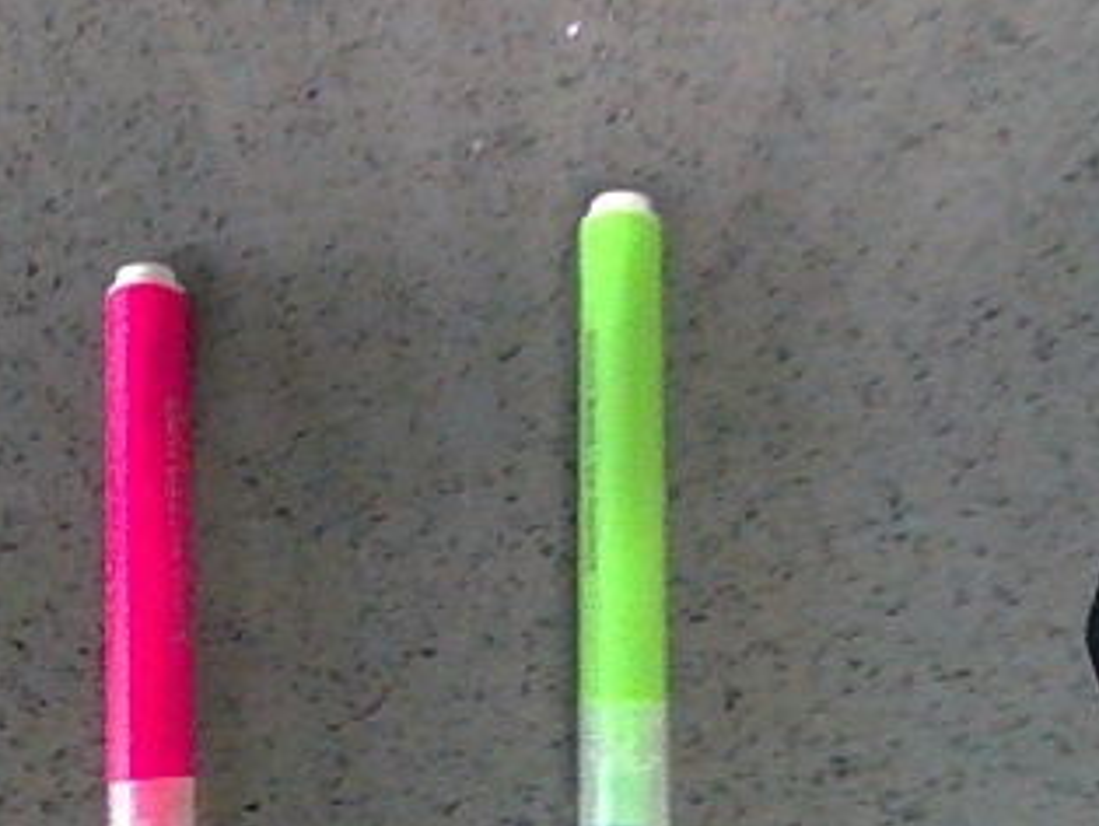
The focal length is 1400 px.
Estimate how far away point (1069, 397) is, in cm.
26.5
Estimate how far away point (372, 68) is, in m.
0.302
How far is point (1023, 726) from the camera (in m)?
0.245
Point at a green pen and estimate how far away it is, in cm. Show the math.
Location: (617, 243)
Opposite edges: (579, 558), (666, 558)
Size in pixels = 666 − 579 = 87 px
Physical size ≈ 1.6 cm
Depth = focal length × physical size ÷ size in pixels = 1400 × 1.6 ÷ 87 = 25.7 cm
